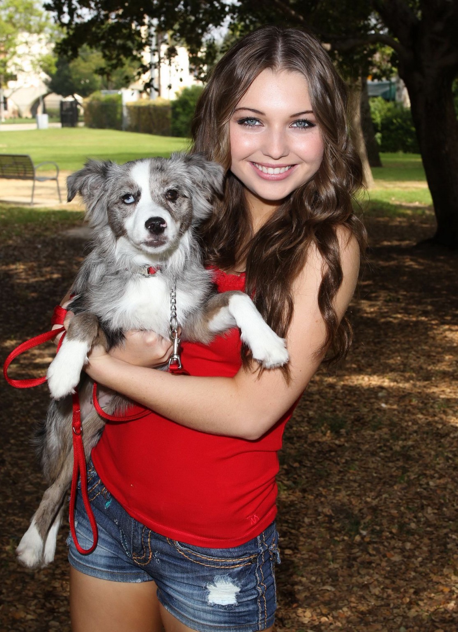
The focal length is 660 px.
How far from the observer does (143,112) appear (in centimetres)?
5084

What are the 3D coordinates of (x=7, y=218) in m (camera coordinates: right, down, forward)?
(-5.13, -2.26, 15.38)

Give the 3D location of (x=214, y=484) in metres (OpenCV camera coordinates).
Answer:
(-0.05, 0.55, 2.18)

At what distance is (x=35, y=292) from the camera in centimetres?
1018

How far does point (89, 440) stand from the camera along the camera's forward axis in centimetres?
306

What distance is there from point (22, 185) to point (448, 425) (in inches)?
719

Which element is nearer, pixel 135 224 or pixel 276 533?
pixel 276 533

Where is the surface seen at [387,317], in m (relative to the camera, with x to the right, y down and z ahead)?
(2.21, 0.02, 9.25)

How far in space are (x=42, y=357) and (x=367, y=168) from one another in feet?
45.8

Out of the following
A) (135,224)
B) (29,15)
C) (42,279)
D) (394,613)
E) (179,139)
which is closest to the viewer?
(135,224)

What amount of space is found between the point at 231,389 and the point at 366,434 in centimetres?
416

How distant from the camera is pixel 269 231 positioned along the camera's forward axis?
2.53m

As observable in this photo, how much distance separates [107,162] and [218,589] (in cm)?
203

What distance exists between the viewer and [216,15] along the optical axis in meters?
11.3

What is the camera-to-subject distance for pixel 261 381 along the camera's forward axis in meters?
2.15

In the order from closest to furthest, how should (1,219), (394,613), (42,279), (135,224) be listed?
1. (135,224)
2. (394,613)
3. (42,279)
4. (1,219)

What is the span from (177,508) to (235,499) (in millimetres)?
195

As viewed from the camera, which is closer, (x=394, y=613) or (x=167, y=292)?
(x=167, y=292)

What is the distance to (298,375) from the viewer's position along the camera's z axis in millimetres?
2227

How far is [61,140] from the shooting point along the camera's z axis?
4056 cm

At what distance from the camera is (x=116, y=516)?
233cm

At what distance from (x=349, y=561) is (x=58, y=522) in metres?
2.19

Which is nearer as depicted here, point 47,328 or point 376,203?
point 47,328
